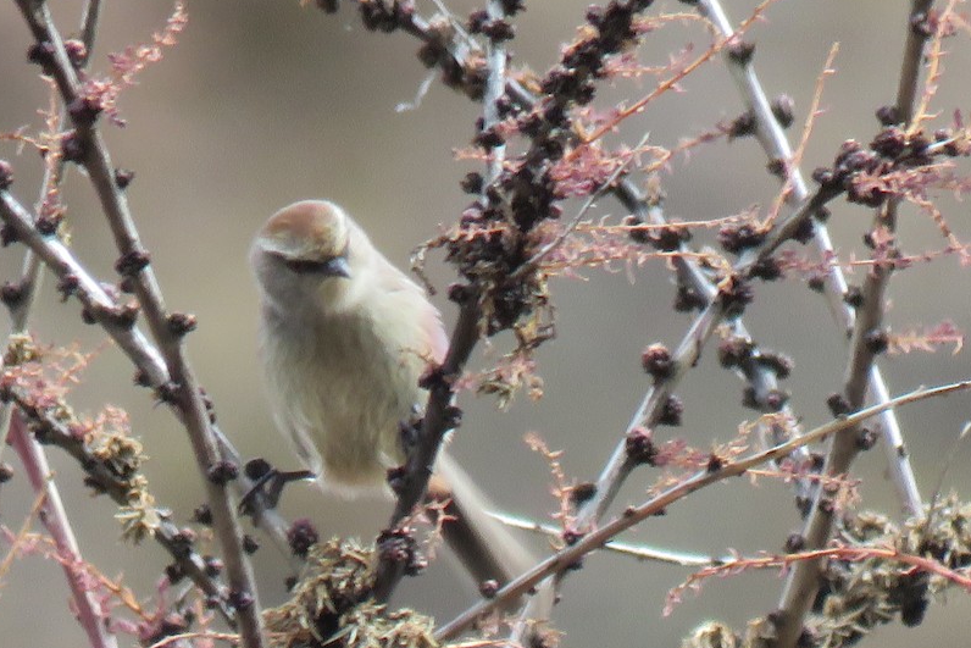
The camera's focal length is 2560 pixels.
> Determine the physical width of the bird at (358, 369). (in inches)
roughly 1.7 inches
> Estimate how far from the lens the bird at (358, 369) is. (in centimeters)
roughly 59.0 centimeters
